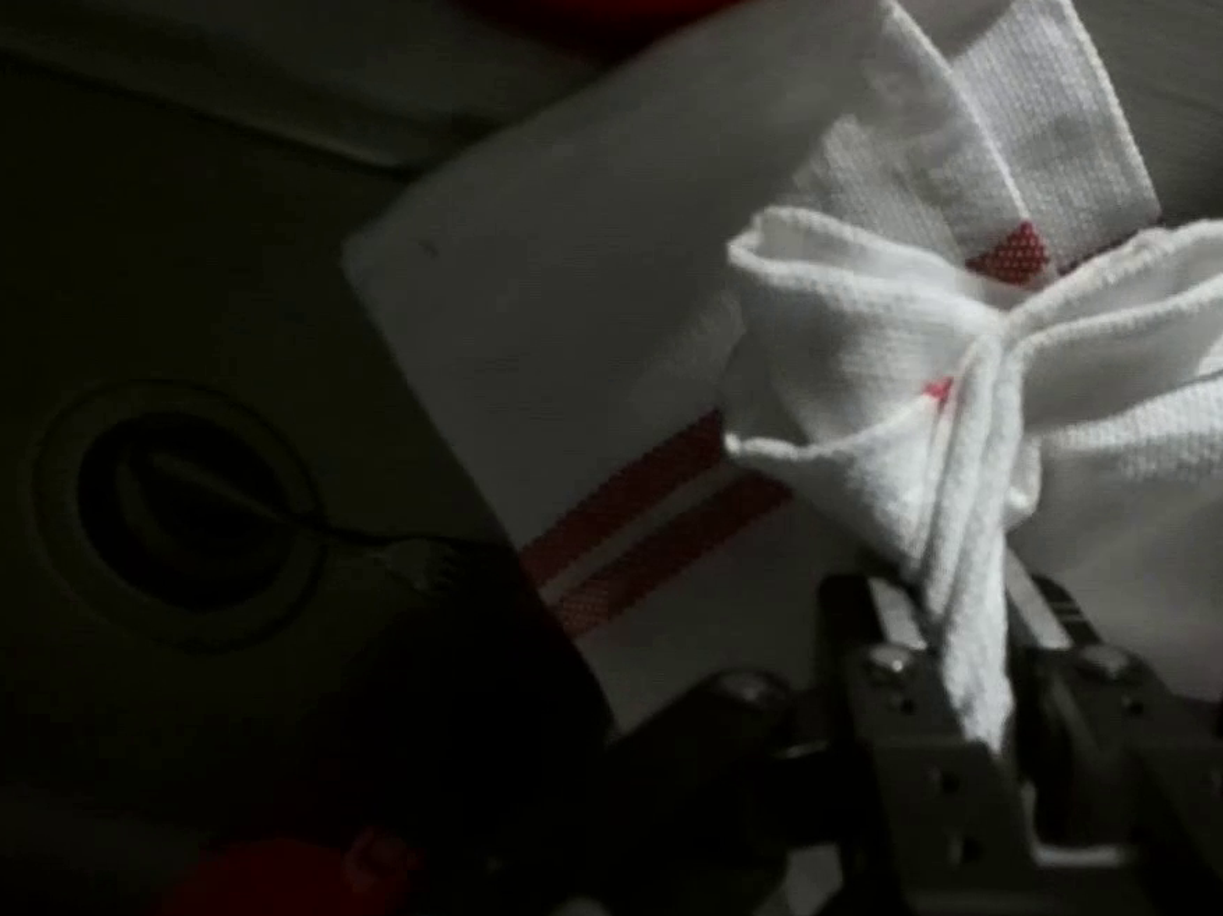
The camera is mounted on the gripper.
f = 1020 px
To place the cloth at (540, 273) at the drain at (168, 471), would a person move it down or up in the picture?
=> down
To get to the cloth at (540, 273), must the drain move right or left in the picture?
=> right
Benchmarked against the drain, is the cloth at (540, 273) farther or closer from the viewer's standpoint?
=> closer
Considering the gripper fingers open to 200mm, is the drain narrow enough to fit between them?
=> Yes
